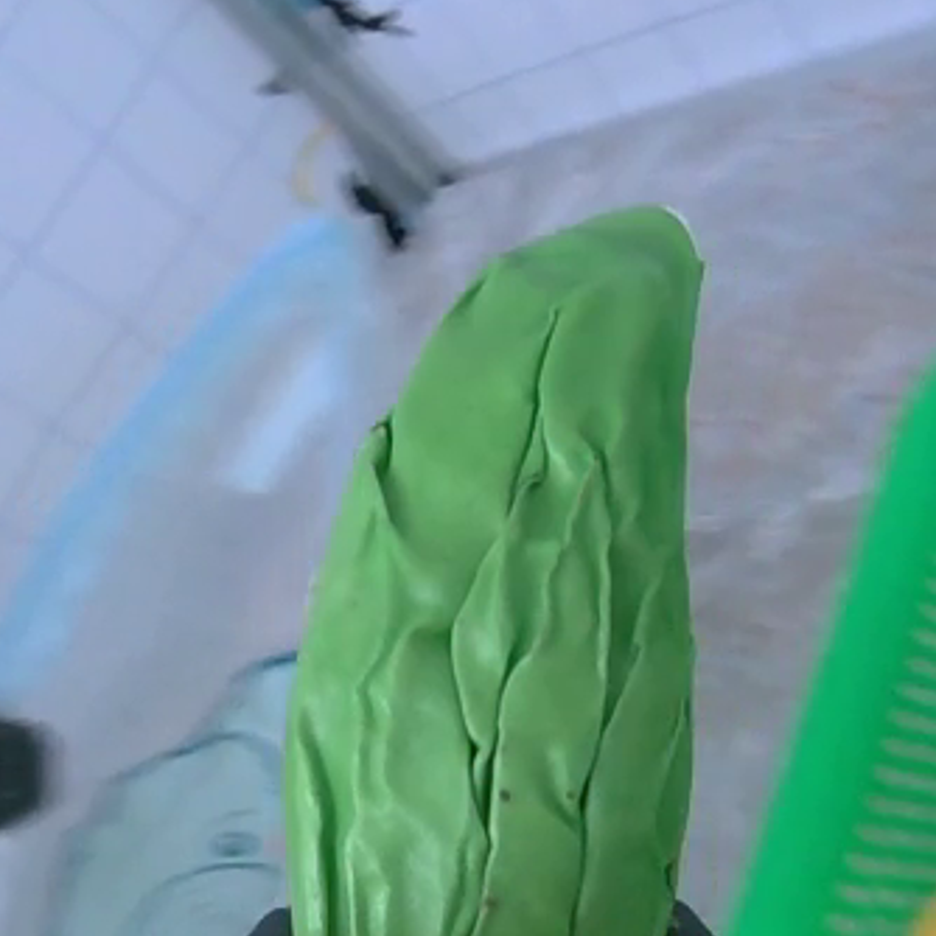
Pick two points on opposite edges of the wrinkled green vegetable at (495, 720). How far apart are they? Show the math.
True span ~ 3.0 cm
Opposite edges: (293, 717), (691, 723)
Apparent span = sqrt((691 - 293)**2 + (723 - 717)**2) = 398 px
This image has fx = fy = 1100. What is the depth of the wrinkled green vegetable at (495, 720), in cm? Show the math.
Depth = focal length * true span / apparent span = 1100 * 3.0 / 398 = 8.3 cm
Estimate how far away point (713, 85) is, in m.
0.655
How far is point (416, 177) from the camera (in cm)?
84.8
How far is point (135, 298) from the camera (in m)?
0.744
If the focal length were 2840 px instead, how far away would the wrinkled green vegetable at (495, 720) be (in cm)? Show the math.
Depth = focal length * true span / apparent span = 2840 * 3.0 / 398 = 21.4 cm
